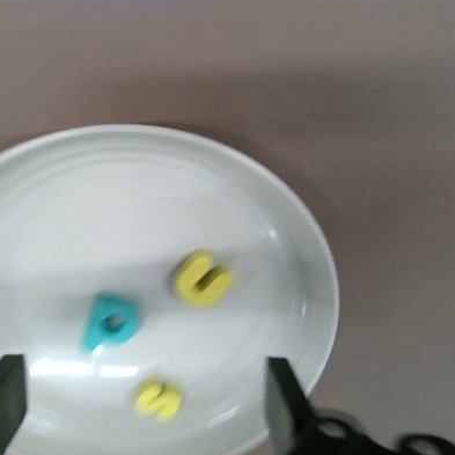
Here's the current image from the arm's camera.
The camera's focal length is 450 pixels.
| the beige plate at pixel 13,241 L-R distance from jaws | 6.6 centimetres left. |
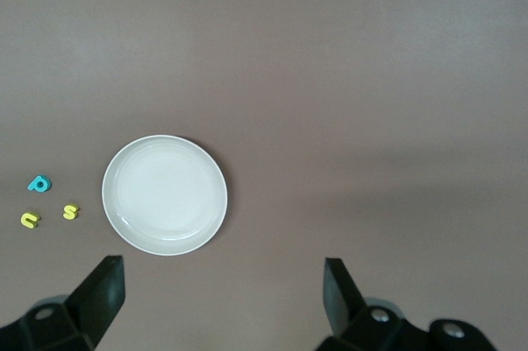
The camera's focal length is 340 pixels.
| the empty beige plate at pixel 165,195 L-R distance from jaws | 12.3 centimetres left. |
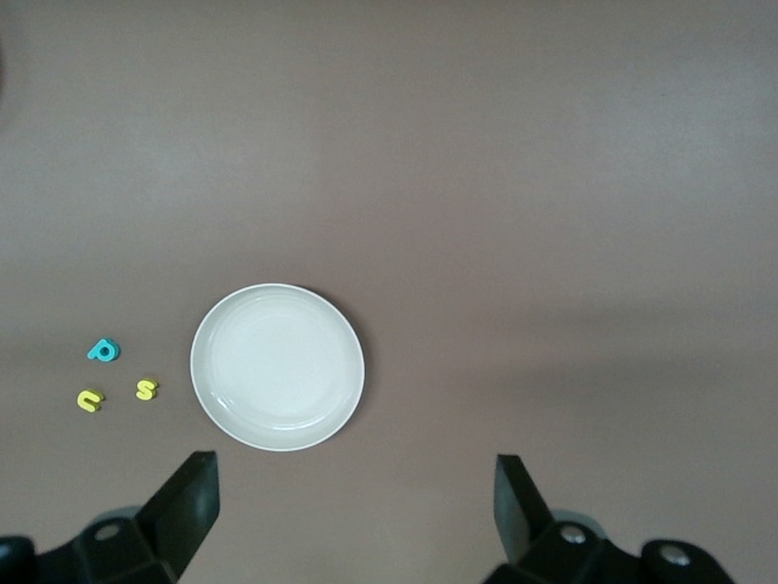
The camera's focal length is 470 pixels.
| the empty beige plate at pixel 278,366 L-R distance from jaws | 11.8 centimetres left. |
